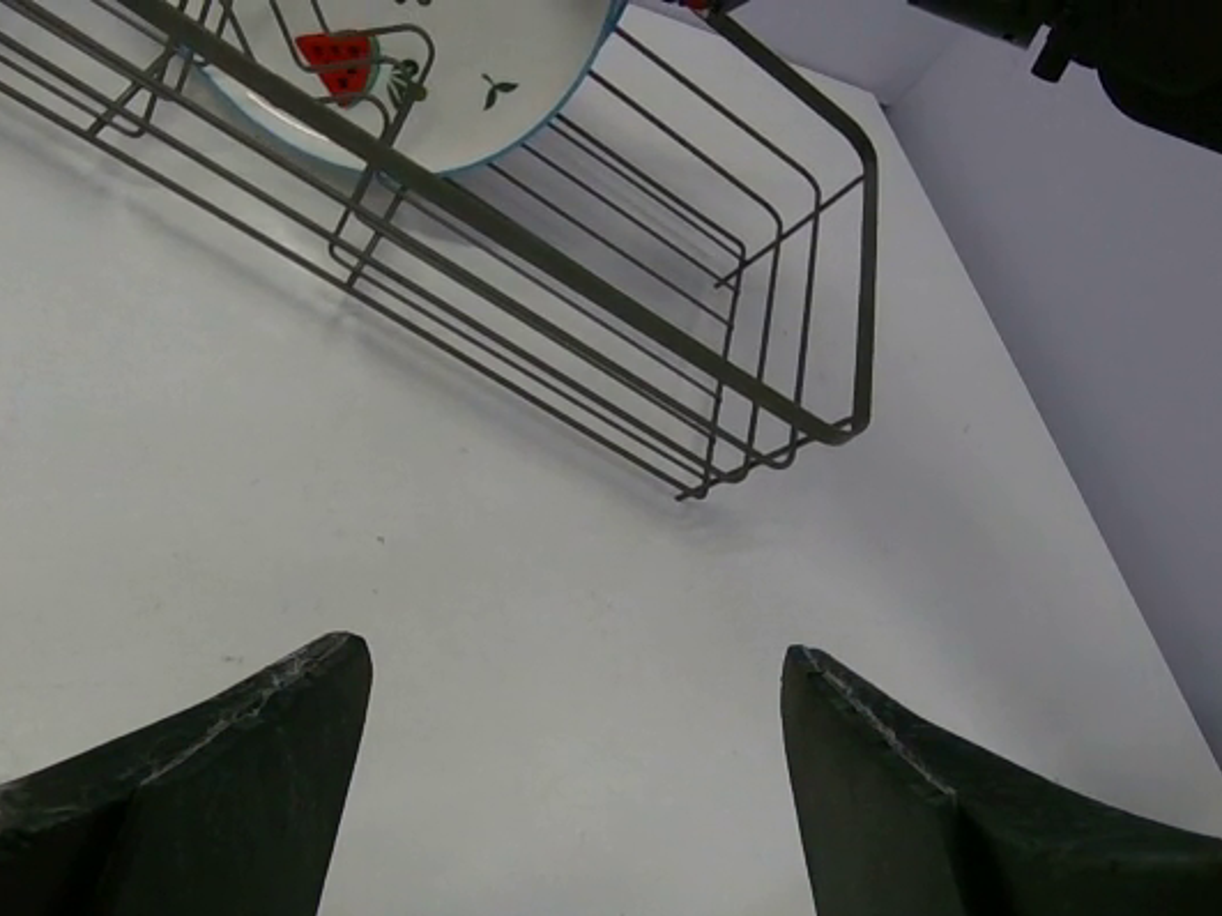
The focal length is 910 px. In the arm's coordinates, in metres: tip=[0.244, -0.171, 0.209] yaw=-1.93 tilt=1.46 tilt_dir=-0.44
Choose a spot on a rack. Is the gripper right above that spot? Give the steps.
Rack: pixel (629, 270)
Where the gripper would land: (259, 877)
Error right in the picture ≈ 0.136 m
Error up in the picture ≈ 0.355 m
Picture right, in the arm's axes = (cos(yaw), sin(yaw)) = (cos(-1.93), sin(-1.93)) = (-0.352, -0.936)
Picture up, in the arm's axes = (-sin(yaw), cos(yaw)) = (0.936, -0.352)
Move = error right × picture right + error up × picture up = 0.136 × (-0.352, -0.936) + 0.355 × (0.936, -0.352) = (0.284, -0.252) m
New position = tip + move = (0.244, -0.171) + (0.284, -0.252) = (0.528, -0.423) m
Length of the move = √(0.284² + (-0.252)²) = 0.380 m
Lined up (within 0.02 m)? 0.380 ≥ 0.02, so no
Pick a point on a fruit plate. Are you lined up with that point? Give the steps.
Fruit plate: pixel (459, 79)
Where the gripper would land: (259, 877)
Error right in the picture ≈ 0.000 m
Error up in the picture ≈ 0.334 m
Picture right, in the arm's axes = (cos(yaw), sin(yaw)) = (cos(-1.93), sin(-1.93)) = (-0.352, -0.936)
Picture up, in the arm's axes = (-sin(yaw), cos(yaw)) = (0.936, -0.352)
Move = error right × picture right + error up × picture up = 0.000 × (-0.352, -0.936) + 0.334 × (0.936, -0.352) = (0.313, -0.118) m
New position = tip + move = (0.244, -0.171) + (0.313, -0.118) = (0.557, -0.289) m
Length of the move = √(0.313² + (-0.118)²) = 0.335 m
Lined up (within 0.02 m)? 0.335 ≥ 0.02, so no
